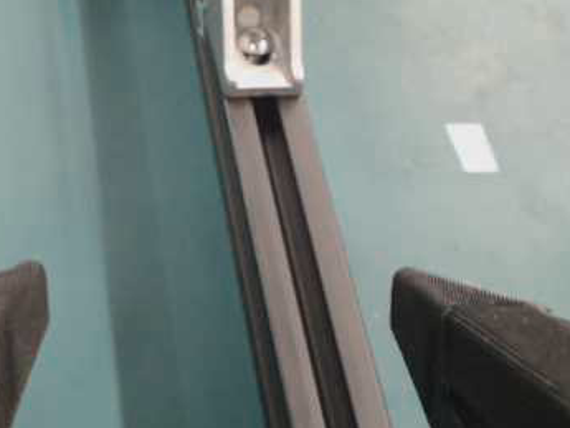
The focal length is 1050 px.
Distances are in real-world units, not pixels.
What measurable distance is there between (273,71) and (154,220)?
48 millimetres

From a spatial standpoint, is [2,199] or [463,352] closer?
[463,352]

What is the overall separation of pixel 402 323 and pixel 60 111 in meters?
0.147

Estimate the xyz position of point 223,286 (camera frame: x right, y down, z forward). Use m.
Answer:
(-0.015, 0.018, 0.253)

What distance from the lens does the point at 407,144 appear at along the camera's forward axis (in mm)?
297

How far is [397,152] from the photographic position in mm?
294

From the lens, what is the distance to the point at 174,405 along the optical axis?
230 mm

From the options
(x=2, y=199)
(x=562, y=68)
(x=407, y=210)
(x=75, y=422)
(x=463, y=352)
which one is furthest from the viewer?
(x=562, y=68)

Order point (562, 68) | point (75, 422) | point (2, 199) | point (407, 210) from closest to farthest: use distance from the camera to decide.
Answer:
1. point (75, 422)
2. point (2, 199)
3. point (407, 210)
4. point (562, 68)

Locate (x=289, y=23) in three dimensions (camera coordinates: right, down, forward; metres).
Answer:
(0.001, -0.044, 0.247)

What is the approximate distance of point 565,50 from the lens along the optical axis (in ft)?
1.100

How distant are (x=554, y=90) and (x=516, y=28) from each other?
0.027 meters

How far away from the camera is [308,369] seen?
203mm

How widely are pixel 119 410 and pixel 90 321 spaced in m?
0.024

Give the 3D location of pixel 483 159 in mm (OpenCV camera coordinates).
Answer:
(55, -15, 298)

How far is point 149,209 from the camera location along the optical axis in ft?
0.865

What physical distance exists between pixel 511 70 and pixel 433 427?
19.7 cm

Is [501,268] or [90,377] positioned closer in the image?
[90,377]

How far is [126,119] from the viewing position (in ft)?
0.922

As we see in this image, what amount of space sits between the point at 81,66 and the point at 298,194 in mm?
92

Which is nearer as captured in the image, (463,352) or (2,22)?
(463,352)

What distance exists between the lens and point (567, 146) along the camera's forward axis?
0.308 meters

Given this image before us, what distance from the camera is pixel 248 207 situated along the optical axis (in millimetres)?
225
